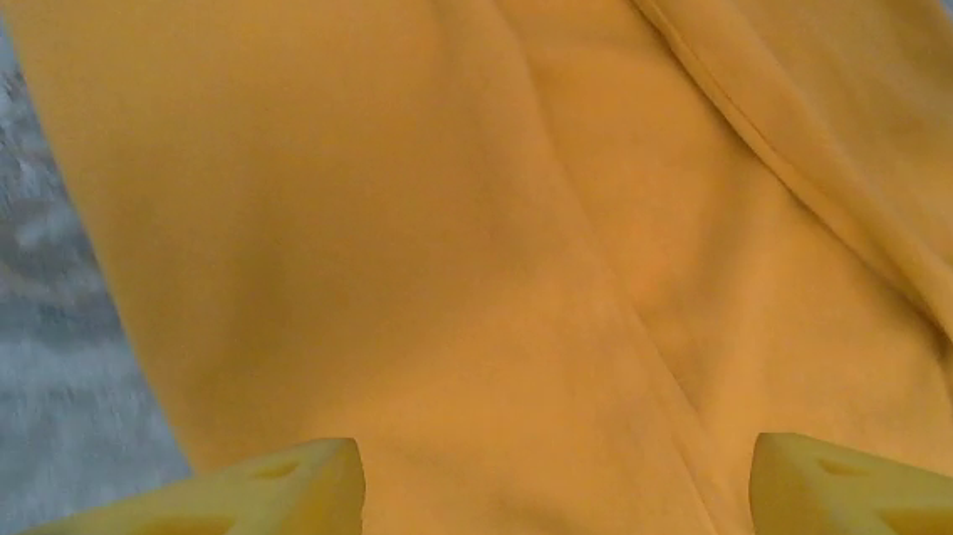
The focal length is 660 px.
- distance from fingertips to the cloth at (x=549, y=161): 11.1 cm
